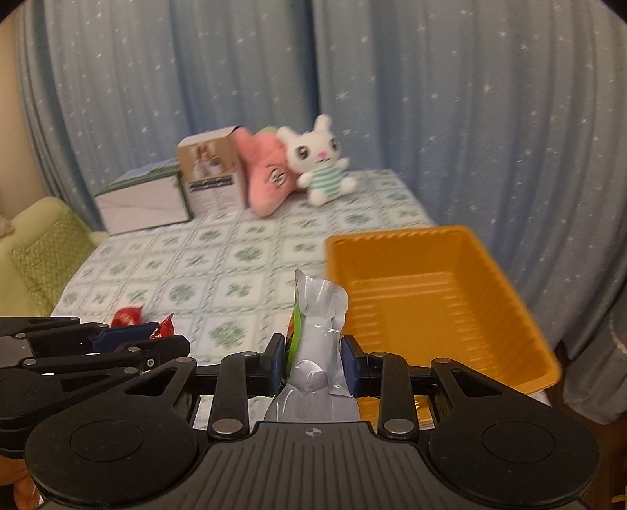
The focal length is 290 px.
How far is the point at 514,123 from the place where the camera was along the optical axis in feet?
1.975

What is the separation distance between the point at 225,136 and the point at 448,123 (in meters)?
0.597

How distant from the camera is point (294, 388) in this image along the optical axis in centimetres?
11.5

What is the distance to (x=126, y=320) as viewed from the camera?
0.375 m

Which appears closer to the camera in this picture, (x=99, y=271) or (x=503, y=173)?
(x=99, y=271)

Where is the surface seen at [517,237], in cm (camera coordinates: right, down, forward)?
(72.4, -12.0, 85.0)

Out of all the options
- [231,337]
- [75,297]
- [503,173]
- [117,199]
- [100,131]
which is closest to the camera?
[231,337]

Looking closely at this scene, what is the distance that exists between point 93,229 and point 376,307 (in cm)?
156.0

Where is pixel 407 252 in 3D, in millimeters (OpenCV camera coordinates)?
(135, -28, 402)

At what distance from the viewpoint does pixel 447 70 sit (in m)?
0.589

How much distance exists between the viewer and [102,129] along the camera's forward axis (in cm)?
91.8

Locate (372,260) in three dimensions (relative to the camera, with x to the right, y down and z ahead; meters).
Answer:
(0.085, -0.016, 0.409)

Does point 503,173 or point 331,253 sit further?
point 503,173

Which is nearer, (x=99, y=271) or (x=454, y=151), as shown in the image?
(x=99, y=271)

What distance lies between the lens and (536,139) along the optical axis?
0.617 meters

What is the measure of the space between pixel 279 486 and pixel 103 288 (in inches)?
23.86

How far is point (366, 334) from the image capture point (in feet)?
1.131

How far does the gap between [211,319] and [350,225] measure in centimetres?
30.4

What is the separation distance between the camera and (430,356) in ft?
1.011

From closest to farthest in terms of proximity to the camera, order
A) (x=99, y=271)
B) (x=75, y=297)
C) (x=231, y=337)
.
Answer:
(x=231, y=337) < (x=75, y=297) < (x=99, y=271)

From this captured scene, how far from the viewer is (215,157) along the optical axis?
0.585 meters

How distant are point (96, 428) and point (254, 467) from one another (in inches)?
1.47

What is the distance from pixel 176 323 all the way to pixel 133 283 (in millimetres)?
174
